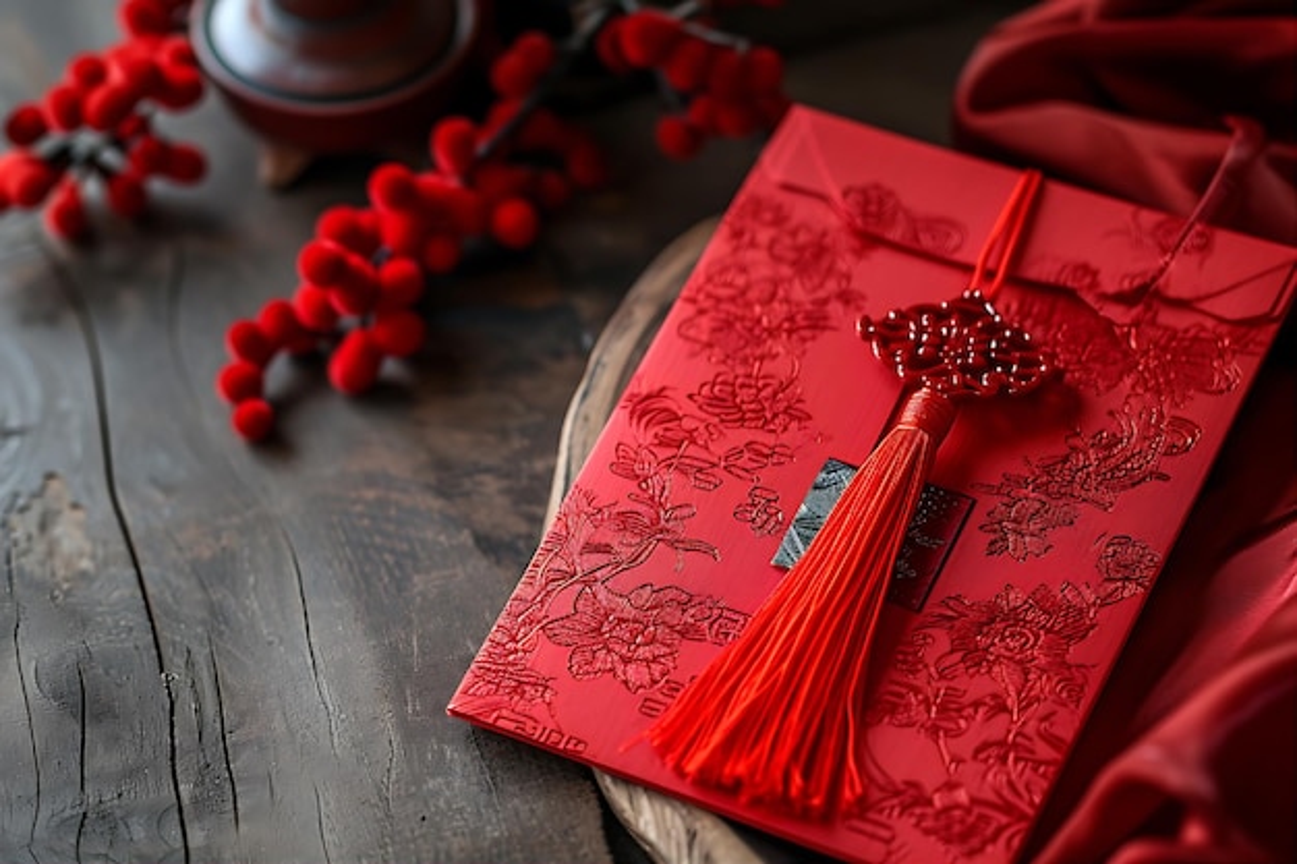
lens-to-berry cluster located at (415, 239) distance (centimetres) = 54.3
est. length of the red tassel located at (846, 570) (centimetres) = 13.4
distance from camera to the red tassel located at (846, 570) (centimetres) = 46.1
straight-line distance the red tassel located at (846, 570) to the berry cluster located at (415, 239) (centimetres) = 14.4
